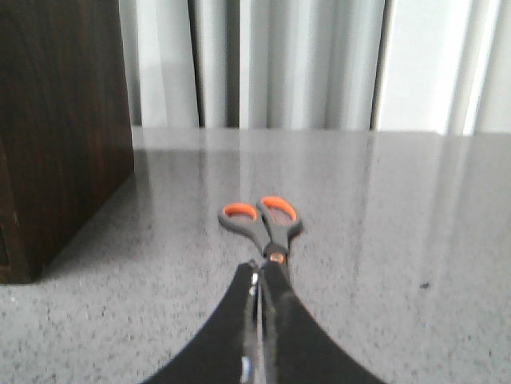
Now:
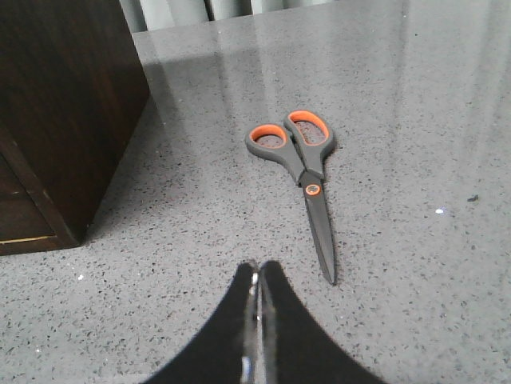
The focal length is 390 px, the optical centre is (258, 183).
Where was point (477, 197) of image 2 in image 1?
[429, 285]
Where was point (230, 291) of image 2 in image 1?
on the gripper
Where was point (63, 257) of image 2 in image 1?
[9, 291]
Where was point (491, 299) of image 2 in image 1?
[440, 372]
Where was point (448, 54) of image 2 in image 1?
[405, 177]
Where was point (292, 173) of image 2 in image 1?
[259, 244]
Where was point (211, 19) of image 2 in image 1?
[202, 126]
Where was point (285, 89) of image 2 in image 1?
[260, 183]
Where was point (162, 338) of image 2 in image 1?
[99, 377]
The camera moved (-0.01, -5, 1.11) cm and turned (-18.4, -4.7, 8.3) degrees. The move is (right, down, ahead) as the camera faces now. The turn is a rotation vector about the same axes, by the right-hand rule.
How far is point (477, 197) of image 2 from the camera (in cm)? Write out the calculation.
In image 1: (429, 285)
Lens distortion: small
Without the rotation = (429, 285) rotated by (18.4, 4.7, -8.3) degrees = (469, 131)
Shift in y = 131 - 197 = -66 px
Pixels from centre = 131 - 183 = -52 px
Depth = (focal length * move down - pixels from centre * move ahead) / shift = (390 * (-5) - (-52) * 1.11) / (-66) = (-1950 - (-57.72)) / (-66) = -1892.28 / (-66) = 28.7 cm
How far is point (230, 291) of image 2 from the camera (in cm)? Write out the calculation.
In image 1: it moves with the camera, so can't triangulate
Estimated depth: about 9.4 cm
